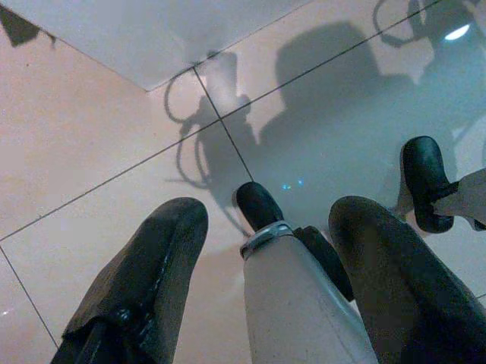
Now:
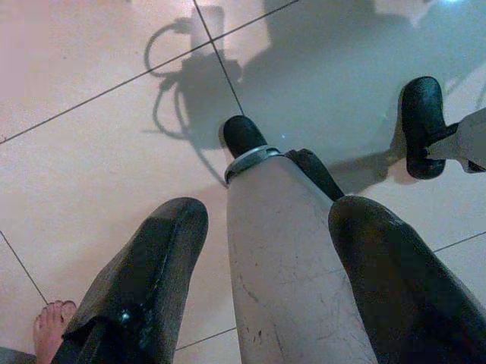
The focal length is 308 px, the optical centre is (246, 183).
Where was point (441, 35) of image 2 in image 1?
[433, 97]
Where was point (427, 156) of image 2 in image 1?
[434, 212]
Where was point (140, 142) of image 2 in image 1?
hidden
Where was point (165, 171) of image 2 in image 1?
hidden
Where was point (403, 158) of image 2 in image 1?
[411, 213]
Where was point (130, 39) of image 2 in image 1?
[148, 122]
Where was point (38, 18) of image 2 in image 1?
[70, 111]
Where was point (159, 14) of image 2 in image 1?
[173, 99]
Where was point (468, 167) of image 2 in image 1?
[474, 225]
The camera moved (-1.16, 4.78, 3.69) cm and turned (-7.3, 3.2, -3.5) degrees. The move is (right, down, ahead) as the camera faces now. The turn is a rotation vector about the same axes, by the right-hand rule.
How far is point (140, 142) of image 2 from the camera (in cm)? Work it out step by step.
Same point in image 1: hidden, so can't triangulate
Depth by eye ≈ 59.7 cm
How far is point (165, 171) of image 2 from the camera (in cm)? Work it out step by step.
Same point in image 1: hidden, so can't triangulate
Depth by eye ≈ 61.2 cm
